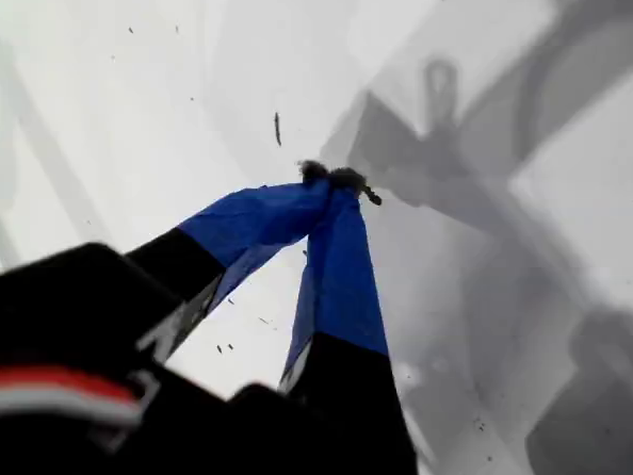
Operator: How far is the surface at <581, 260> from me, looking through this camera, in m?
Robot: approximately 0.139 m
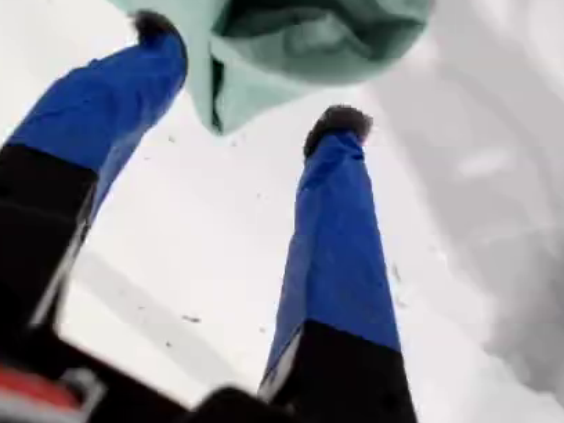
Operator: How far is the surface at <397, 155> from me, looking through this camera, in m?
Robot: approximately 0.299 m
